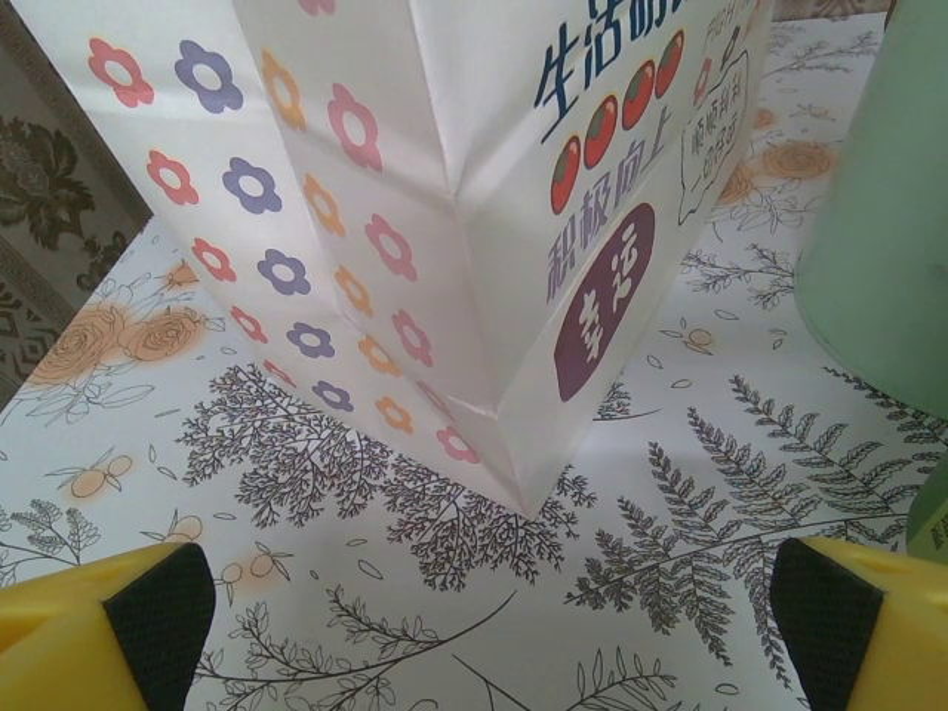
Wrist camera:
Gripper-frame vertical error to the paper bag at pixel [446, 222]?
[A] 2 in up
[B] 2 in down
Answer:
A
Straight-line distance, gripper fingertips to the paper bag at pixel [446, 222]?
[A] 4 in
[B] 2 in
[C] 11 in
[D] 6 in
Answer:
B
